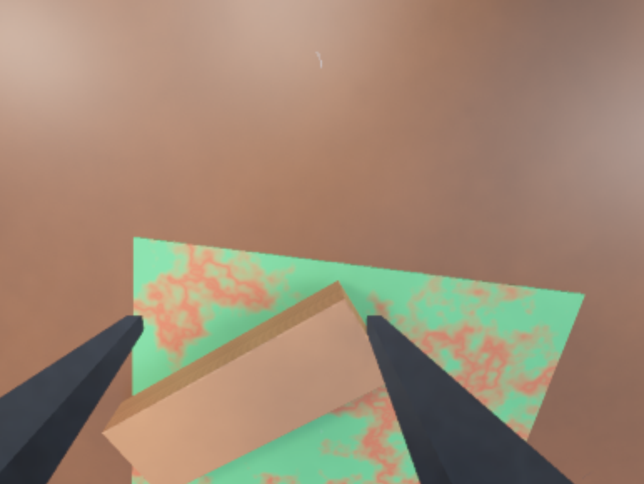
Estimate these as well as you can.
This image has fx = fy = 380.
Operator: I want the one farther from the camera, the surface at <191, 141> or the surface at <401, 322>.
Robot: That's the surface at <401, 322>.
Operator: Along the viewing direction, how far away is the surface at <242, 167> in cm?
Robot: Close to 22.3 centimeters.
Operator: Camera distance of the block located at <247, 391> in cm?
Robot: Roughly 22.2 centimeters from the viewpoint.
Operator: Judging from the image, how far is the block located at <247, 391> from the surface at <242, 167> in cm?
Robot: 13.2 centimeters
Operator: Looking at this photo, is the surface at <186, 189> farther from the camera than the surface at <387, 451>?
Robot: Nope
